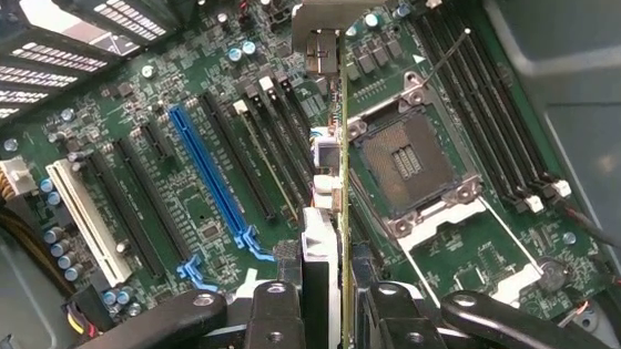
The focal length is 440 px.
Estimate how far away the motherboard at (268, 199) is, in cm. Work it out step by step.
Real size ≈ 30.7 cm
Edge pixels: (94, 286), (514, 77)
Size in the image = √((514 - 94)² + (286 - 77)²) = 469 px
Depth = focal length · real size / size in the image = 440 · 30.7 / 469 = 28.8 cm
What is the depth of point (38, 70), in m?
0.22
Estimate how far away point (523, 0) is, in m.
0.25
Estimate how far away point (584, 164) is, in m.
0.27
